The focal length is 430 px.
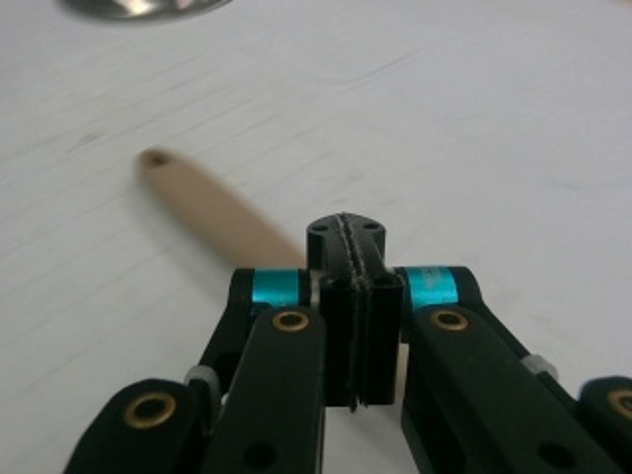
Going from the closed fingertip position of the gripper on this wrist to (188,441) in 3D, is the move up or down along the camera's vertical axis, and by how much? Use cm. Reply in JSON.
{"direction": "down", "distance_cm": 1.8}

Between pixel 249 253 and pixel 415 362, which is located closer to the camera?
pixel 415 362

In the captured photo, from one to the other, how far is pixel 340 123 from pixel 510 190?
0.084 metres

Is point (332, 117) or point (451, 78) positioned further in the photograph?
point (451, 78)

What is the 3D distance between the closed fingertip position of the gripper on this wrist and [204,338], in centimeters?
5.6

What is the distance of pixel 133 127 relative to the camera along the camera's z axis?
210 millimetres

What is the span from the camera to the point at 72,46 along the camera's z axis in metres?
0.263

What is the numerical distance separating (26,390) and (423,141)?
0.607ft

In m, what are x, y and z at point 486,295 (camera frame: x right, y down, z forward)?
(0.059, 0.020, 0.152)

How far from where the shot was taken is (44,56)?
0.255m

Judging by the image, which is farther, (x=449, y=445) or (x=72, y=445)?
(x=72, y=445)

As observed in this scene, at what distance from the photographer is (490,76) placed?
243 millimetres

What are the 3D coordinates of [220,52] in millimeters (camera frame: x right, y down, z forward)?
(-58, -112, 258)

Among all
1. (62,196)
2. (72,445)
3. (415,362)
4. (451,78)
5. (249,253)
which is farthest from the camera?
(451,78)

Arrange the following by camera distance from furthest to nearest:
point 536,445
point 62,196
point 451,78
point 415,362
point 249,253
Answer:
1. point 451,78
2. point 62,196
3. point 249,253
4. point 415,362
5. point 536,445

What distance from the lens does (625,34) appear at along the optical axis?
0.898ft

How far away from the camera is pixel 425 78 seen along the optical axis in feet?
0.789

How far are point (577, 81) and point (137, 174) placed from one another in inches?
9.27

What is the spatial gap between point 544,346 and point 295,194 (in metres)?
0.106

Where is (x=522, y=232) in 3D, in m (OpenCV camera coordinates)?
(0.080, -0.002, 0.171)

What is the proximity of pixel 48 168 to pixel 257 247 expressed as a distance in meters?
0.111

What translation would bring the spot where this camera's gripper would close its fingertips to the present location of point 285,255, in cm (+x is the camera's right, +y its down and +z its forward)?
(-1.6, 0.1, 4.7)

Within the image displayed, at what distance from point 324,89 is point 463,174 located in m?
0.090

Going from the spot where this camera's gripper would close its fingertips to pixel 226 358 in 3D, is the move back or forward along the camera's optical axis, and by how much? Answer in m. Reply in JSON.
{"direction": "back", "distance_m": 0.043}

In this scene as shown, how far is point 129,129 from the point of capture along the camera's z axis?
210 millimetres

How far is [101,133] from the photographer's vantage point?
0.207m

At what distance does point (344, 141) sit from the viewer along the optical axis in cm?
20.5
